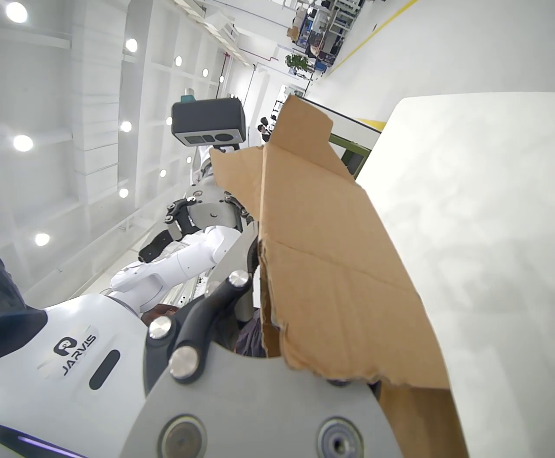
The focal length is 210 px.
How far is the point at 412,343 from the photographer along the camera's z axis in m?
0.064

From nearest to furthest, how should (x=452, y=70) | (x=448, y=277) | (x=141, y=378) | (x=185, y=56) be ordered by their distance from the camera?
1. (x=448, y=277)
2. (x=141, y=378)
3. (x=452, y=70)
4. (x=185, y=56)

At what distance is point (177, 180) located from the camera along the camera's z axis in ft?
22.380

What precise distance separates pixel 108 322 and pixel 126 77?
5.564 meters

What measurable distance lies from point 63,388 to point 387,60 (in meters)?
3.035

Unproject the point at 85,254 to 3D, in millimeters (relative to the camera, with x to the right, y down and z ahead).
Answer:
(-4034, 853, 4286)

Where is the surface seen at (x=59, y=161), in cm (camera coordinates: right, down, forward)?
(-387.3, -99.3, 353.9)

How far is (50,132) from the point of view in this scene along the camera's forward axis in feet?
10.578

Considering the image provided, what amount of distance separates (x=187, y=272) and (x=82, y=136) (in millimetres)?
4839

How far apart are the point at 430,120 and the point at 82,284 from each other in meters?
6.301

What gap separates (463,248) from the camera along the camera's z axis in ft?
0.836

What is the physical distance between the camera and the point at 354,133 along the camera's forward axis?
1.408 metres

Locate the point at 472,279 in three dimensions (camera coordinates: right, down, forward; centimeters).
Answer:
(24.9, 7.9, 23.2)

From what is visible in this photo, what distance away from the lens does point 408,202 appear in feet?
1.255

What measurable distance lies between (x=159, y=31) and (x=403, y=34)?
4960mm

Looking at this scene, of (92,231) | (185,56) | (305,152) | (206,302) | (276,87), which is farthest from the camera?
(276,87)

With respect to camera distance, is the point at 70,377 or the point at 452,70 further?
the point at 452,70

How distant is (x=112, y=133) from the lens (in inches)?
165.90

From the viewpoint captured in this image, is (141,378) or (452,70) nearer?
(141,378)

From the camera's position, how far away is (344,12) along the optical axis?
12.401 feet

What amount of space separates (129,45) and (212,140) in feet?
18.490

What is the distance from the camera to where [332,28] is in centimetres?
414.0
